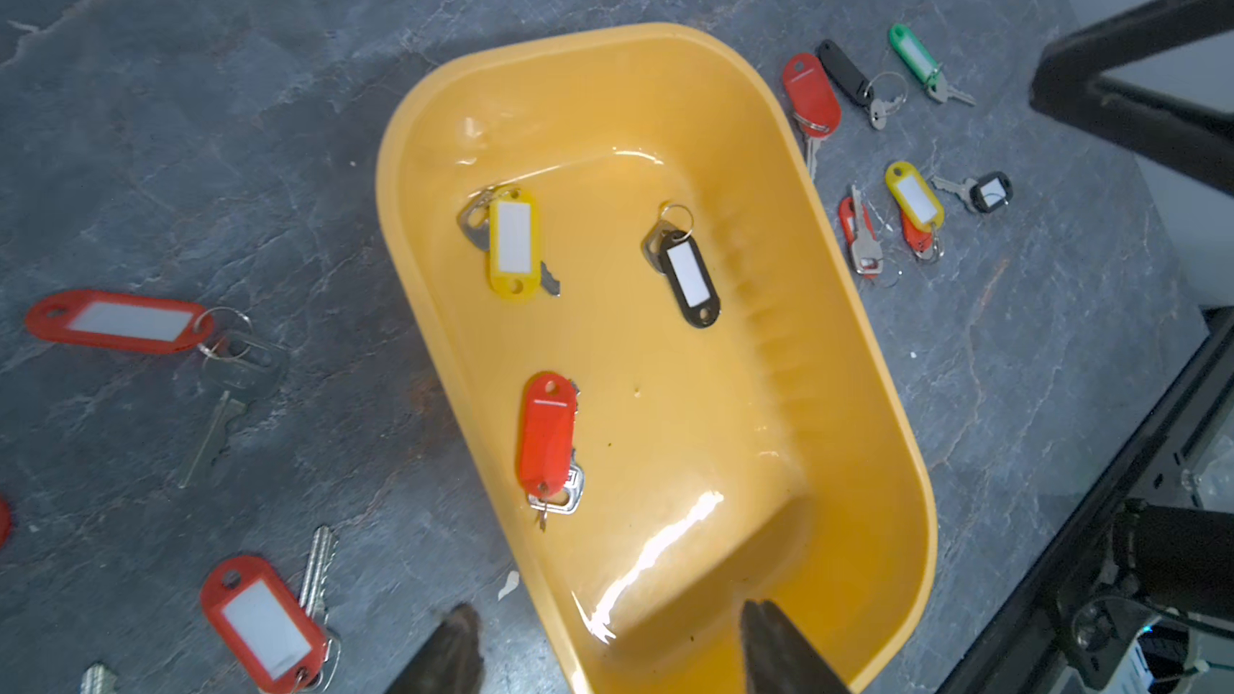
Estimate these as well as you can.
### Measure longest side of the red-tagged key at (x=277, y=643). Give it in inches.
approximately 2.0 in

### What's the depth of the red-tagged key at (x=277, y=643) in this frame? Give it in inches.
approximately 6.6 in

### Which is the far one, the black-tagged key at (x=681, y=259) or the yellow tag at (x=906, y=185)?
the yellow tag

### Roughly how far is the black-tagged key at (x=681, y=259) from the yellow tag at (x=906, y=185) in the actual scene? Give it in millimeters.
approximately 182 mm

